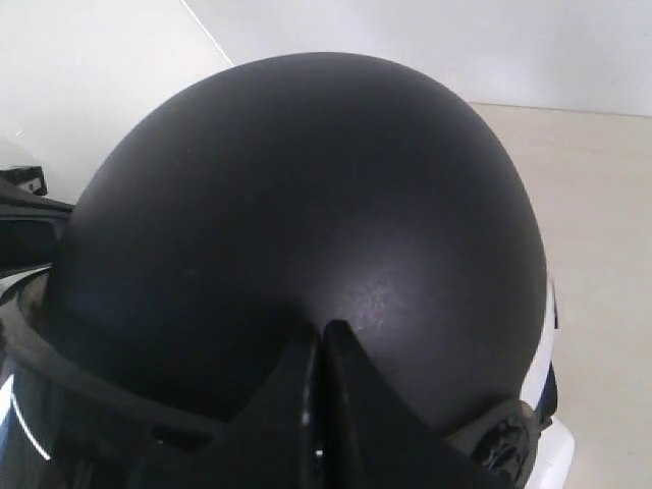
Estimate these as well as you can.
Question: Is the point at (28, 164) in front of the point at (257, 428), as seen from the camera?
Answer: no

Question: Report the depth value at the point at (398, 458). Tell me briefly.
Answer: 0.066 metres, roughly.

Question: Distance of the point at (398, 167) from camera < 0.06 metres?
Answer: no

